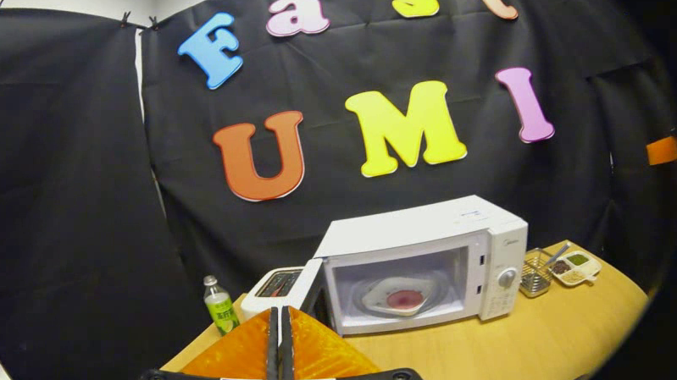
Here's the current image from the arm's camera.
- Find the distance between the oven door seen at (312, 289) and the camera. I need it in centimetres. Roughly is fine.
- 36 centimetres
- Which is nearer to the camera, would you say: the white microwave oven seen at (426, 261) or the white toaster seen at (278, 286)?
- the white toaster
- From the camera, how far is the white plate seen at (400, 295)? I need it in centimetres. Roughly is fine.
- 55 centimetres
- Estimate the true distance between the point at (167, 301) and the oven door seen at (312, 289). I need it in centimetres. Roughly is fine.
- 67 centimetres
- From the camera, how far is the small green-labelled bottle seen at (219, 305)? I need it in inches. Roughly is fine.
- 19 inches
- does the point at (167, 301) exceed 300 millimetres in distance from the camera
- yes
